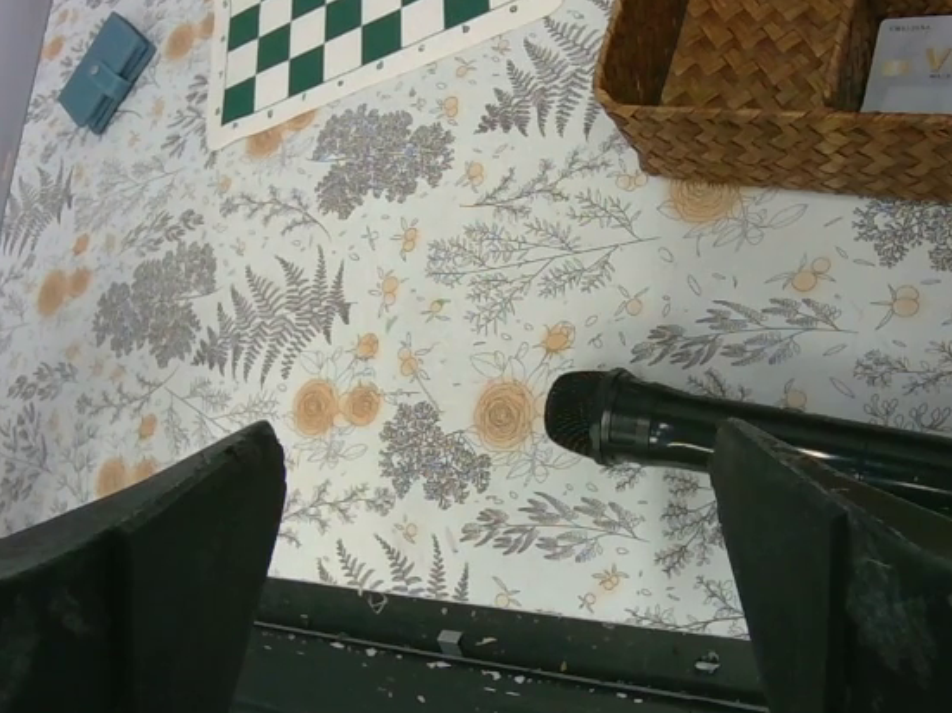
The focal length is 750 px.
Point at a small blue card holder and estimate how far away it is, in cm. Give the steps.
Location: (114, 61)
Endpoints: (75, 120), (134, 29)
Size in the image = sqrt((134 - 75)**2 + (120 - 29)**2) = 108 px
Actual size ~ 10.5 cm
Distance from the camera = focal length * actual size / size in the image = 750 * 10.5 / 108 = 72.9 cm
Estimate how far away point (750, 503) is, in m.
0.129
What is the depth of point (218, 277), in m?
0.588
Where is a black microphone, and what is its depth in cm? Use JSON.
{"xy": [619, 420], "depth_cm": 35.4}
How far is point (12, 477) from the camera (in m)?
0.662
